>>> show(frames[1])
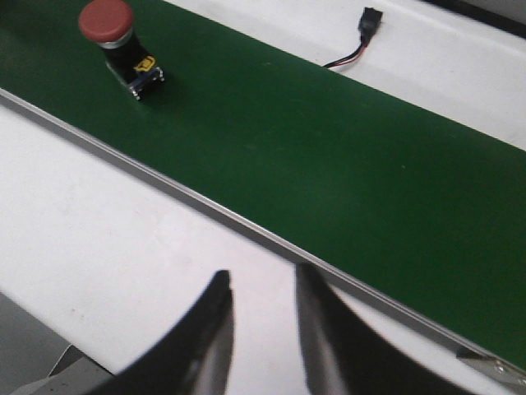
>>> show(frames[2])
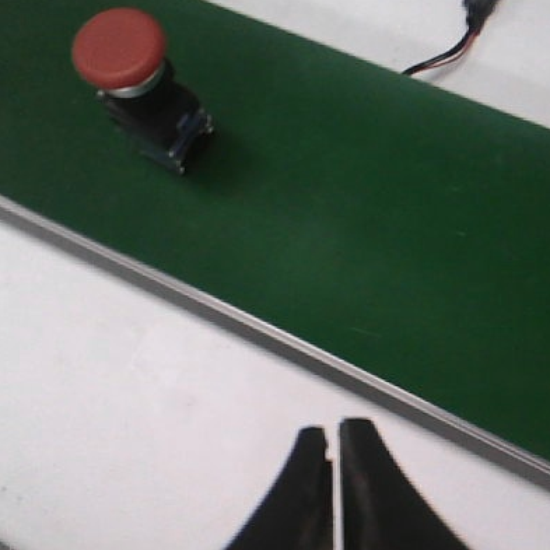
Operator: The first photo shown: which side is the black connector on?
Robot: right
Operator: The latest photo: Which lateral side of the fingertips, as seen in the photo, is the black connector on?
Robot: right
